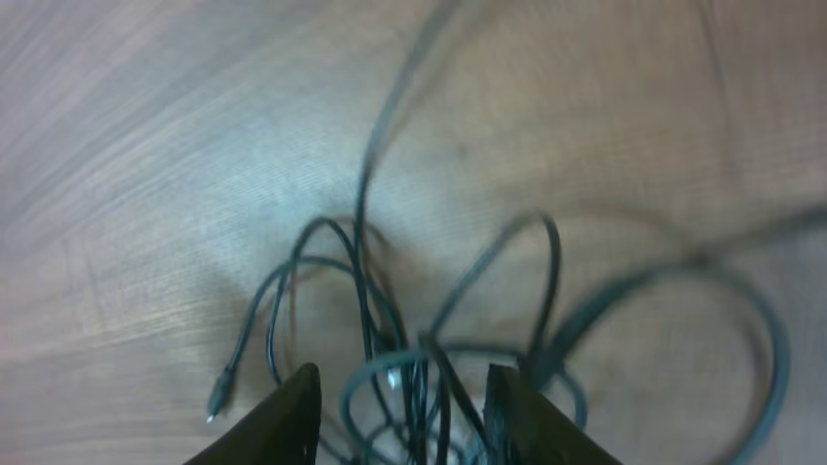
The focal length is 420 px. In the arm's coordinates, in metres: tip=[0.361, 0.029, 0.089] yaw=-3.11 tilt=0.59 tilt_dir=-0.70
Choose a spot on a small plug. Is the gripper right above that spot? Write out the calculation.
Small plug: at (222, 388)
Going straight down, the gripper lands at: (513, 300)
Offset right in the image ~ -0.194 m
Offset up in the image ~ -0.081 m
Image right, in the arm's axes = (cos(yaw), sin(yaw)) = (cos(-3.11), sin(-3.11)) = (-1.000, -0.032)
Image up, in the arm's axes = (-sin(yaw), cos(yaw)) = (0.032, -1.000)
Move = offset right * image right + offset up * image up = -0.194 * (-1.000, -0.032) + (-0.081) * (0.032, -1.000) = (0.191, 0.087) m
Target = tip + move = (0.361, 0.029) + (0.191, 0.087) = (0.552, 0.116) m
Distance to move = sqrt(0.191**2 + 0.087**2) = 0.210 m
Lined up (within 0.02 m)? 0.210 >= 0.02, so no
